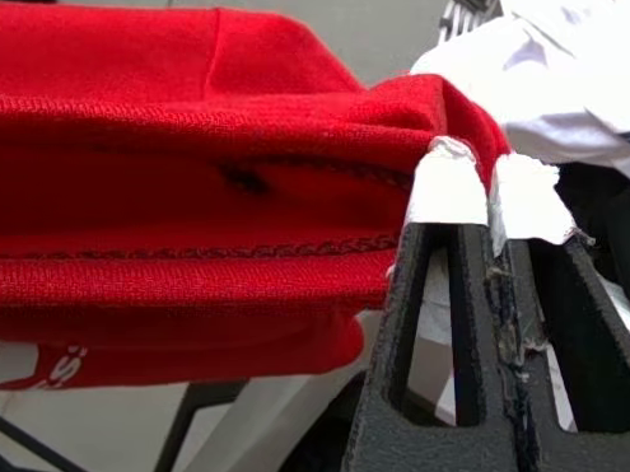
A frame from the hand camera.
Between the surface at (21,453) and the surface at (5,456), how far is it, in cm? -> About 1.0 cm apart.
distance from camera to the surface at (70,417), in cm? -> Its depth is about 124.2 cm.
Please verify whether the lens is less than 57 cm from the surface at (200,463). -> Nope.
